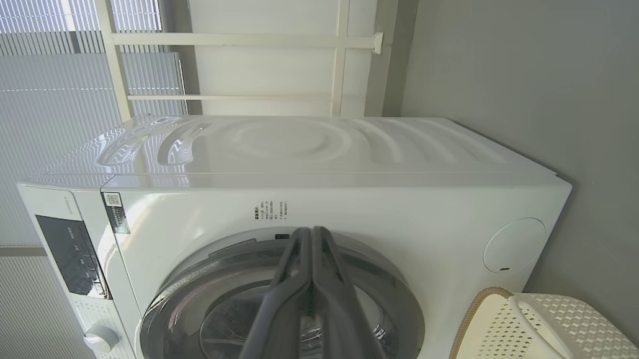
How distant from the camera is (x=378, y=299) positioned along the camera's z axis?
436mm

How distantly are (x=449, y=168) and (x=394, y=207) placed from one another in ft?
0.377

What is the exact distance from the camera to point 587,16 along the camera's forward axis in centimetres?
41.4

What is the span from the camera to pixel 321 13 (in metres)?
0.924

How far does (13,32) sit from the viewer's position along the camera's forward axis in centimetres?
86.5

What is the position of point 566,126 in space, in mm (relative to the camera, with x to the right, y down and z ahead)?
(368, -80, 459)

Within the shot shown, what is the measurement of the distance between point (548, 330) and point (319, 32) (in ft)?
2.970

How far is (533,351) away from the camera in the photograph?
0.519 metres

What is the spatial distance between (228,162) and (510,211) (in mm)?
418

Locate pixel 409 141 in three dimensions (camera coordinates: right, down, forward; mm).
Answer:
(166, -70, 561)

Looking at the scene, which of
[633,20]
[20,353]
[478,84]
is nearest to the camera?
[633,20]

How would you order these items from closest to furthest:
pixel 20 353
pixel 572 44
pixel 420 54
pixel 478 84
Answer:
1. pixel 572 44
2. pixel 478 84
3. pixel 420 54
4. pixel 20 353

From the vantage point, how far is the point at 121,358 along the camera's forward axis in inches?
19.79

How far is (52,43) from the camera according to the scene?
2.928ft

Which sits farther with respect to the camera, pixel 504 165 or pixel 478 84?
pixel 478 84

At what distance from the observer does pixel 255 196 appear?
0.397 metres

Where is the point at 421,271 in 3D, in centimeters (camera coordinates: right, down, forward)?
(16.4, 14.8, 48.8)

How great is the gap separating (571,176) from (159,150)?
0.641m

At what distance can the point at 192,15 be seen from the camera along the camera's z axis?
34.95 inches

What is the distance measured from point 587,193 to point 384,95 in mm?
580

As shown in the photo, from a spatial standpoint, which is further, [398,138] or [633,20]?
[398,138]

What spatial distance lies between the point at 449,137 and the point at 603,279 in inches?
12.32

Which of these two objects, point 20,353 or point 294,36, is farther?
point 20,353
